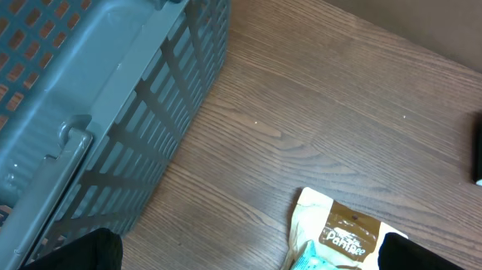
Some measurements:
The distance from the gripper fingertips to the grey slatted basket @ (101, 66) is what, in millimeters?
429 millimeters.

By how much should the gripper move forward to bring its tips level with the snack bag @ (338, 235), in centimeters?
19.5 centimeters.

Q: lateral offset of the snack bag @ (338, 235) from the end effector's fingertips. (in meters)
0.119 meters right.

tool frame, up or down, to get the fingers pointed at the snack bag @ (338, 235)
Down.

